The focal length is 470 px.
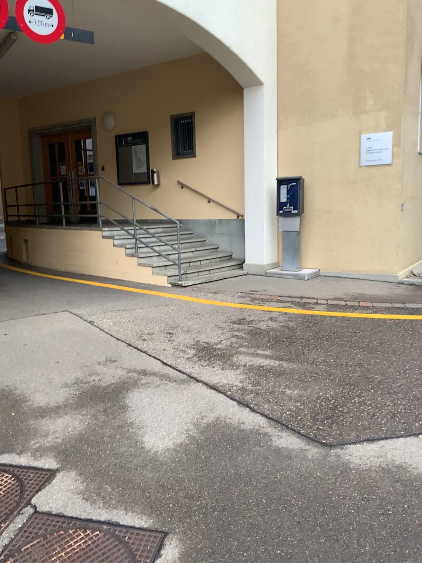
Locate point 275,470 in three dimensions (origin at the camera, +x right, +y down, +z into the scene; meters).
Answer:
(0.36, 1.09, 2.62)

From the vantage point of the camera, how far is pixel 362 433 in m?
3.00

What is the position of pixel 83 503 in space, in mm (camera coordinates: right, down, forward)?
(-639, 1153, 2357)

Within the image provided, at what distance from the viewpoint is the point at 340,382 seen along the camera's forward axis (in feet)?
12.3

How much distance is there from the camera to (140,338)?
4.82 m

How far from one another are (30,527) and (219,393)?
66.4 inches

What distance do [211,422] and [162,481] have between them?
0.69m

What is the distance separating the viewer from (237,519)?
7.36ft

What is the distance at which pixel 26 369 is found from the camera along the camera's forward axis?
13.2 feet

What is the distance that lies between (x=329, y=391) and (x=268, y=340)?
1222 millimetres

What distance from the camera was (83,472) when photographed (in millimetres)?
2609

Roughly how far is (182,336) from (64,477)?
2432 millimetres

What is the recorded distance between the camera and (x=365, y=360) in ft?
13.8

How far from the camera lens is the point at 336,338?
4789 millimetres

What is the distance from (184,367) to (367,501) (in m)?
2.04

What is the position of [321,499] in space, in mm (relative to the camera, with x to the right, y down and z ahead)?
(566, 1142, 2381)

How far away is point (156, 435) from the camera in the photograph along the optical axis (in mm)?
2994
